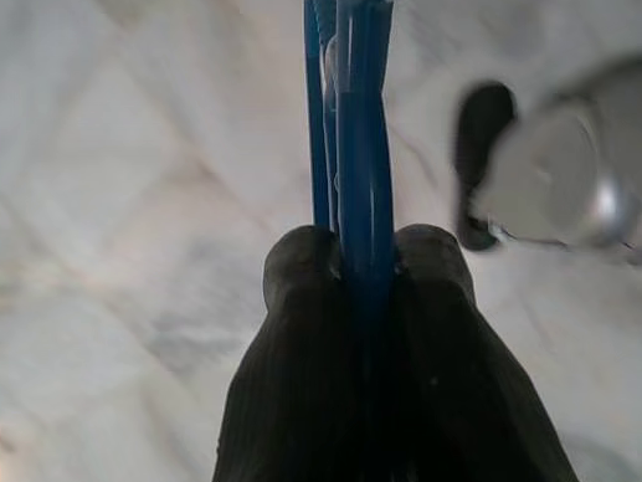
Prompt: How far away does the point at [155, 102] sit from the point where this was shot?
Response: 0.576 m.

Prompt: How far away does the point at [49, 221] sit from the point where this was shot?
Response: 0.654 m.

Prompt: How far away does the point at [340, 180] sit from the point where this was shot?
Response: 0.077 m.

Prompt: How far away does the point at [44, 259] sit from the point where this was shot?
Response: 0.673 m.

Prompt: How far away does the point at [165, 92] sit from the point where this was shot?
Response: 0.571 m.

Prompt: How far away does the point at [498, 63] sit from the point where this was shot?
Response: 0.524 m.

Prompt: Taking depth into account, what's the distance between the point at [340, 180] and the point at [498, 63]?
Response: 0.516 m.

Prompt: The point at [113, 1] — depth?
Response: 0.550 m.

